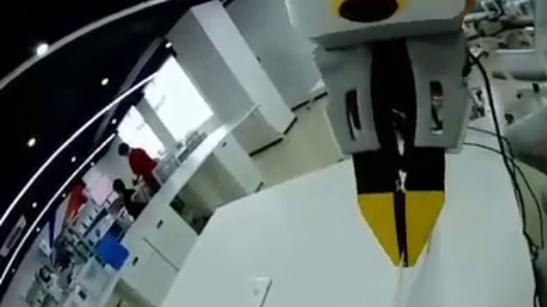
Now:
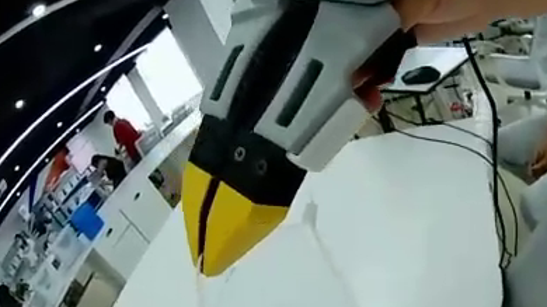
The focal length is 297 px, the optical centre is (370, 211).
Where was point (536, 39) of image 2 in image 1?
[538, 31]
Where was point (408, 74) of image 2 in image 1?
hidden
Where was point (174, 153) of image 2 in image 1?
[193, 179]
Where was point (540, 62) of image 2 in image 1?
[545, 53]
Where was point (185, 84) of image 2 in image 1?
[196, 110]
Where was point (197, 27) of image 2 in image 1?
[201, 53]
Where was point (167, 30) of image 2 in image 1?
[172, 58]
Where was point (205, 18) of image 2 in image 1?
[209, 44]
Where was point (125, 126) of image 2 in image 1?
[140, 156]
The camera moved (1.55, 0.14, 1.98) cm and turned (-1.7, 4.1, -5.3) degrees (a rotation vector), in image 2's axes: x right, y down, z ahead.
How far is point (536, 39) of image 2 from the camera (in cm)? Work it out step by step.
Match in image 1: (538, 31)
Lens distortion: too large to triangulate
Depth by eye: about 132.7 cm
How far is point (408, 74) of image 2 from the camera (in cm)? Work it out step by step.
Match in image 1: hidden, so can't triangulate
Depth by eye: about 69.2 cm
